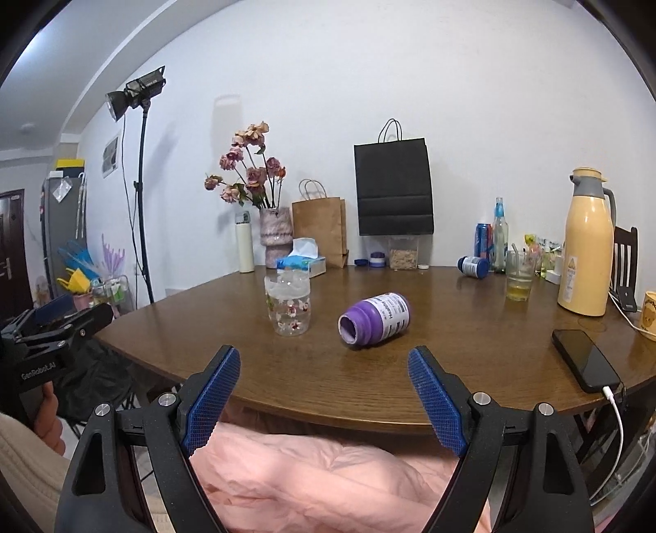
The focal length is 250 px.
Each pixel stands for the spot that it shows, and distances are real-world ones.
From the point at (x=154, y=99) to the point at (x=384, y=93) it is 1589 mm.
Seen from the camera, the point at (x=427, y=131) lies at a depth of 782 mm.
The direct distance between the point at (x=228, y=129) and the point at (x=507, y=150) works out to 1261 mm.
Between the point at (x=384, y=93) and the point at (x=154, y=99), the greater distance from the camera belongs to the point at (x=154, y=99).
